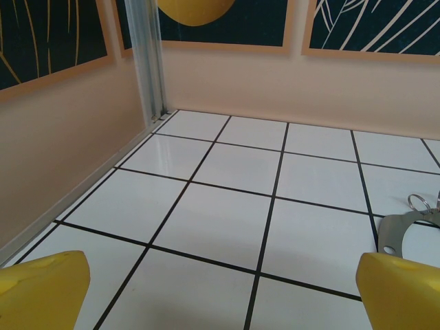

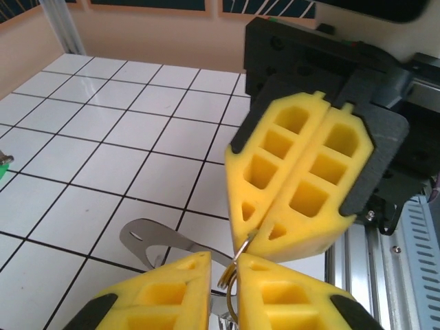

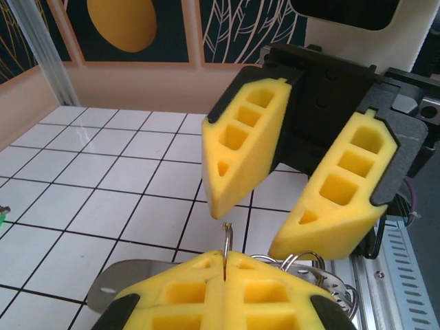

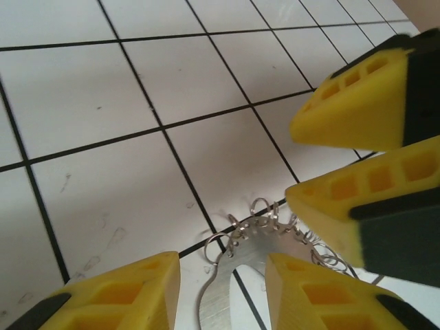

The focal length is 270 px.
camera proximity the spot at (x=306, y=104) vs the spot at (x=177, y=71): The spot at (x=306, y=104)
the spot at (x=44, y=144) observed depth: 7.5 inches
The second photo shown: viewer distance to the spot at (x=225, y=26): 25.3 inches
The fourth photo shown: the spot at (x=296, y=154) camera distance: 10.8 inches
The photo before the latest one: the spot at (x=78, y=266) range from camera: 15.8 inches
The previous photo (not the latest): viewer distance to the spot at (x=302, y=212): 3.7 inches
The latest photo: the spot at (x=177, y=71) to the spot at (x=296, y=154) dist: 5.7 inches
